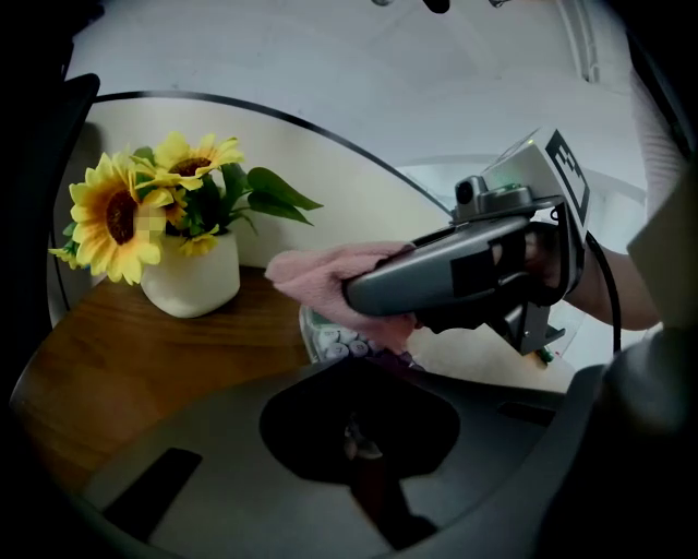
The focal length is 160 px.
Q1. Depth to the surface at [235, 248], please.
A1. about 162 mm

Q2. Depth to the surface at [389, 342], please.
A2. about 109 mm

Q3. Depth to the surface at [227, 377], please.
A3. about 95 mm

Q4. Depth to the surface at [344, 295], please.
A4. about 92 mm

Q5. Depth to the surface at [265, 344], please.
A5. about 139 mm

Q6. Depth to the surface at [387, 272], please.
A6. about 78 mm

